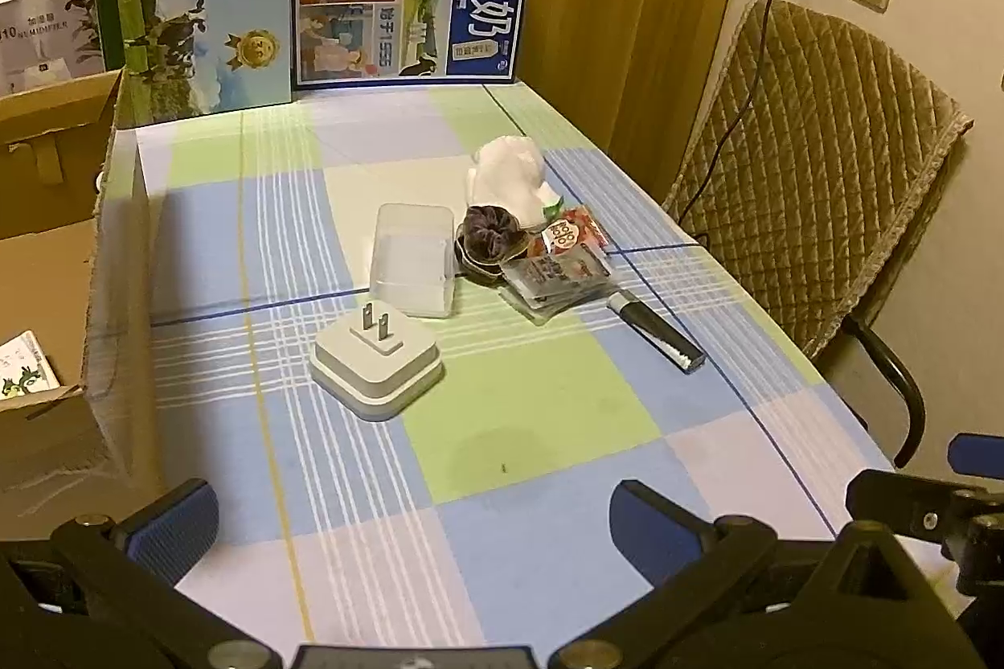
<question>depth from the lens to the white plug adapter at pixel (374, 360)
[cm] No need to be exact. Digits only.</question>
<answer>34</answer>
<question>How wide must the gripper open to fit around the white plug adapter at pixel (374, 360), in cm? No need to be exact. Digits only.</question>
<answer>7</answer>
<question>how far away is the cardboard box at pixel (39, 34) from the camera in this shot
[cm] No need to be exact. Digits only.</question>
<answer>46</answer>
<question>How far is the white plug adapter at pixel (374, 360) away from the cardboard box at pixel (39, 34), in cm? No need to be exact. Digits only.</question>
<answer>50</answer>
